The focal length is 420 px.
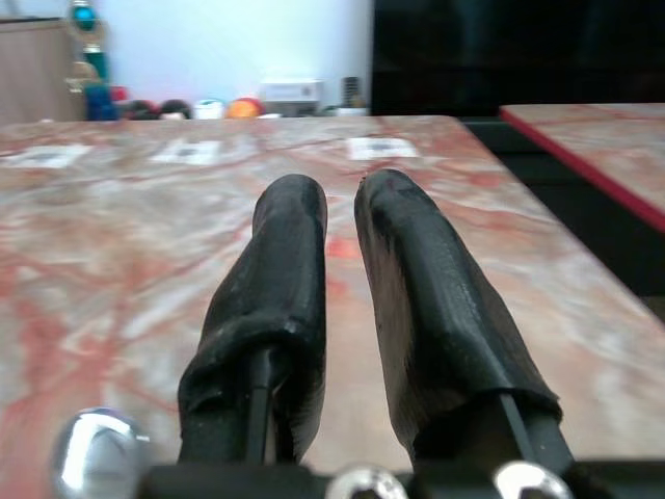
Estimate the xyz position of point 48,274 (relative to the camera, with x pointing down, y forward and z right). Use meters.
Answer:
(0.029, 0.364, -0.248)

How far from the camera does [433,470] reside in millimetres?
55

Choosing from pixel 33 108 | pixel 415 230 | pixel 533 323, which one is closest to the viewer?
pixel 415 230

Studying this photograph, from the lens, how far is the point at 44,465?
0.706 feet

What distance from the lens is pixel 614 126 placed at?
0.75m

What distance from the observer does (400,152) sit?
637 millimetres

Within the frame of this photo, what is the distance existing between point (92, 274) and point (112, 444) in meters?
0.20

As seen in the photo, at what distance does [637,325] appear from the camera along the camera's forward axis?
299mm

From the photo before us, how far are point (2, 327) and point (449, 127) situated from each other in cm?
71.5

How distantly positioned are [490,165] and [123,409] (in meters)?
0.53

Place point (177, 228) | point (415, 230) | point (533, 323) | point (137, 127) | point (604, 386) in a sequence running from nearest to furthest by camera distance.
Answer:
point (415, 230), point (604, 386), point (533, 323), point (177, 228), point (137, 127)

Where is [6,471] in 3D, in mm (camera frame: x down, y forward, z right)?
(118, 213, -166)

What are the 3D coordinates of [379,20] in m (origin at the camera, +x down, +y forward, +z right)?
(-0.551, 1.026, 0.123)

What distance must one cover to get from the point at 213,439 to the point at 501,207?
0.47 metres

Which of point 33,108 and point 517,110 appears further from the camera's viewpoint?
point 33,108

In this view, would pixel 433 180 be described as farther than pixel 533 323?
Yes

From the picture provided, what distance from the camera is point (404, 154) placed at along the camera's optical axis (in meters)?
0.63

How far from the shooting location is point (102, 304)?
1.075 feet

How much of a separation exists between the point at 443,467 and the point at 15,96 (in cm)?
126.0

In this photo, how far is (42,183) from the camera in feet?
1.79

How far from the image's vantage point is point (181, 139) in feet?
2.36

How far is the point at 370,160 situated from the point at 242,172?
18.3cm
